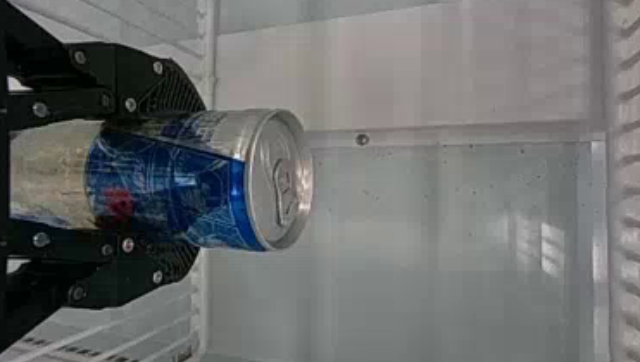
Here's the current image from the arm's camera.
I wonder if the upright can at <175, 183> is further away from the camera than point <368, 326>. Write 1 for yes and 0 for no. 0
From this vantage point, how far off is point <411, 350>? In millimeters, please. 269 millimeters
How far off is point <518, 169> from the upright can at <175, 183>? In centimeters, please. 21.7 centimeters
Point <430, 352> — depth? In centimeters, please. 26.5 centimeters
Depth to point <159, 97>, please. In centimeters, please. 14.8 centimeters
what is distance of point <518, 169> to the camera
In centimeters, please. 24.7 centimeters
